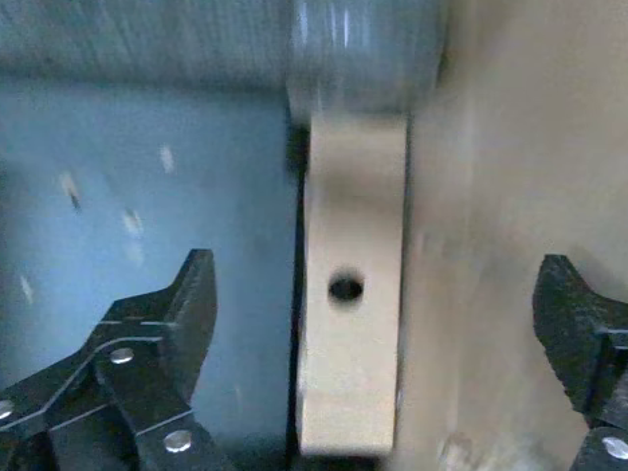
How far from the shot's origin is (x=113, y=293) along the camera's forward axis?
312mm

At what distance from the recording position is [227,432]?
32.7 cm

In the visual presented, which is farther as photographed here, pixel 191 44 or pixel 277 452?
pixel 277 452

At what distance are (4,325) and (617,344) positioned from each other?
299 millimetres

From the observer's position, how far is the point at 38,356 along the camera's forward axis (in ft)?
1.03

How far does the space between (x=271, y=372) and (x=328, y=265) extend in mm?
79

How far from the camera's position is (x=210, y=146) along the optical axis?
0.986ft

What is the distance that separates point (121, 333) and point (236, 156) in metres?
0.20

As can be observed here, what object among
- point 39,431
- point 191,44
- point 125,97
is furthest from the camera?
point 125,97

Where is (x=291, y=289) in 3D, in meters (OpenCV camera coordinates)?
(-0.012, 0.029, 0.315)

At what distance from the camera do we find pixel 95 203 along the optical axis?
303mm

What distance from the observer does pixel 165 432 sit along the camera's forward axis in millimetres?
88

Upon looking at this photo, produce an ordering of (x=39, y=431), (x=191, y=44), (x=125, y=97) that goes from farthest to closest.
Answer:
(x=125, y=97) → (x=191, y=44) → (x=39, y=431)

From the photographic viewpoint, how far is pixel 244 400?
0.32 meters

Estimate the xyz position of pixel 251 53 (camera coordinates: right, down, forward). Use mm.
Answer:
(-21, -62, 202)

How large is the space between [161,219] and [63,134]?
62mm

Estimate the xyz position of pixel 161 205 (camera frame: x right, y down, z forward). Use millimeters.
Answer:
(-78, -15, 305)

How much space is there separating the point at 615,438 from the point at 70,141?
279 millimetres

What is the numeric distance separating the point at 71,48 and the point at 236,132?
0.11 metres

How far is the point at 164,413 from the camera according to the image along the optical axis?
92mm

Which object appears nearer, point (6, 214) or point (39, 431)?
point (39, 431)

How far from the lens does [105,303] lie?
31.2 cm
